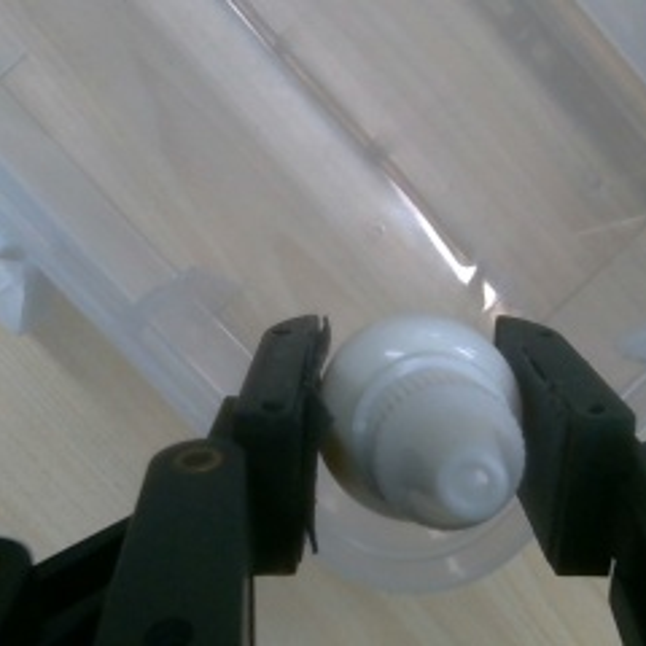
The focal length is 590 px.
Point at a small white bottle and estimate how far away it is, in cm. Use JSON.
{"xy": [421, 448], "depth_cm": 7.1}
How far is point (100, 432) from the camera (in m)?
0.23
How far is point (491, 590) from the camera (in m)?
0.24
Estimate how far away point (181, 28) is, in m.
0.22
